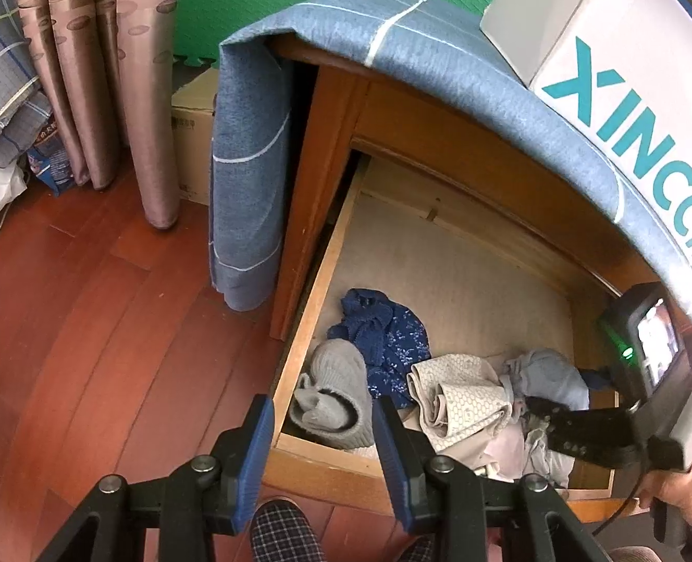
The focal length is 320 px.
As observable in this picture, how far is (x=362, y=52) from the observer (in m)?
0.090

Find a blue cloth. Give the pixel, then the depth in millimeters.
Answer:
[249,166], 167 millimeters

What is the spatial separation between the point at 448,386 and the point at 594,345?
0.865 ft

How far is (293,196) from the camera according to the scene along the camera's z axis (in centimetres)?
24.9

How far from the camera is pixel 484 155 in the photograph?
172 millimetres

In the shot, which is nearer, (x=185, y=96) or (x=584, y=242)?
(x=584, y=242)

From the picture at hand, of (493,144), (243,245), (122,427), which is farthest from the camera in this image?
(122,427)

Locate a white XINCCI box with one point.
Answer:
(640, 114)

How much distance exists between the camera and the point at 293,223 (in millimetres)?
274

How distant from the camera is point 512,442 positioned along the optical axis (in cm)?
23.9

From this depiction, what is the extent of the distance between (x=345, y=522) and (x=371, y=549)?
74mm

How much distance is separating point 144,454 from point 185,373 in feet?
0.517

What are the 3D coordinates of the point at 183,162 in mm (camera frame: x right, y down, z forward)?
(-298, -232, 519)

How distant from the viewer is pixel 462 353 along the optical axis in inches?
11.81

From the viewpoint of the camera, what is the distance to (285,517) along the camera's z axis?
1.148ft

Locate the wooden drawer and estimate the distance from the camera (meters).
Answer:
(304, 324), 0.201 meters

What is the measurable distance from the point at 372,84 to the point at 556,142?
10.4 centimetres

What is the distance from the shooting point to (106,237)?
0.527 metres

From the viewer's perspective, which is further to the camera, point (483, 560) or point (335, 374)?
point (335, 374)

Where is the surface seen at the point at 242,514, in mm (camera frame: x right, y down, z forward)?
(-24, 56, 59)
